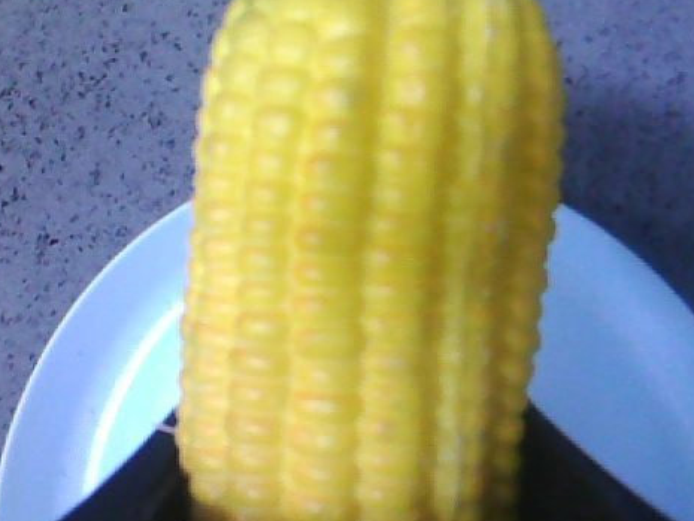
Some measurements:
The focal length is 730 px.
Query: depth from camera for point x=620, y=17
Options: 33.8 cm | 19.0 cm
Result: 19.0 cm
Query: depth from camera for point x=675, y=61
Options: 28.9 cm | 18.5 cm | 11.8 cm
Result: 18.5 cm
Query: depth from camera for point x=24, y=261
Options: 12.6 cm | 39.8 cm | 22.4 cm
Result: 22.4 cm
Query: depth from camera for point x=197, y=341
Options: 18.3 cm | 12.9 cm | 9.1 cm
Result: 9.1 cm
